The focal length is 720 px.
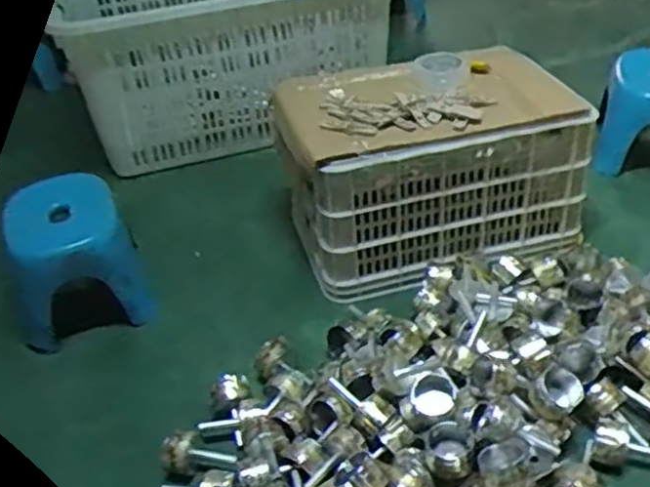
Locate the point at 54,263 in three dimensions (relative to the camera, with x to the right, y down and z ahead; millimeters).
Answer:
(-494, 36, 1315)

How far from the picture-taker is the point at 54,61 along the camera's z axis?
260.6 cm

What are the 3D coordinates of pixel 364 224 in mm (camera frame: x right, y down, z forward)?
(71, -33, 1294)

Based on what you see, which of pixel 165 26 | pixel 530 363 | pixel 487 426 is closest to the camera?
pixel 487 426

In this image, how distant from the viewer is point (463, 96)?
1339 mm

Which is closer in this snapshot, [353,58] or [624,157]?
[624,157]

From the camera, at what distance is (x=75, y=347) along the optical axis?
139.1cm

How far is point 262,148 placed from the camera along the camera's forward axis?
1.89 m

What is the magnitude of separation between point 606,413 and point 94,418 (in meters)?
0.85

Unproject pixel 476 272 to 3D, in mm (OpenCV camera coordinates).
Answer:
(272, 52, 1289)

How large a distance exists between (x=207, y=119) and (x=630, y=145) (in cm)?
106.9

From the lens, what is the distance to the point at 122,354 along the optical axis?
4.542 feet

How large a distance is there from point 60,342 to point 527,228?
36.56 inches

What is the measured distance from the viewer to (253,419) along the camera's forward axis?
1.12 metres

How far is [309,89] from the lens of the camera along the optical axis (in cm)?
141.3

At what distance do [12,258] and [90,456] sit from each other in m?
0.38

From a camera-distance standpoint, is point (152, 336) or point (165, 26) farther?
point (165, 26)

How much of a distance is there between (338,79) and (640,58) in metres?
0.74

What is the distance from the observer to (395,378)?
1.10m

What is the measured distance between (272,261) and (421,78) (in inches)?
18.55

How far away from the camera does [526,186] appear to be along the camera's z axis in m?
1.33

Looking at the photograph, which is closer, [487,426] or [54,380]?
[487,426]

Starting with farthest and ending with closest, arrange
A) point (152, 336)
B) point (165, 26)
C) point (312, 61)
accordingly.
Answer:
1. point (312, 61)
2. point (165, 26)
3. point (152, 336)
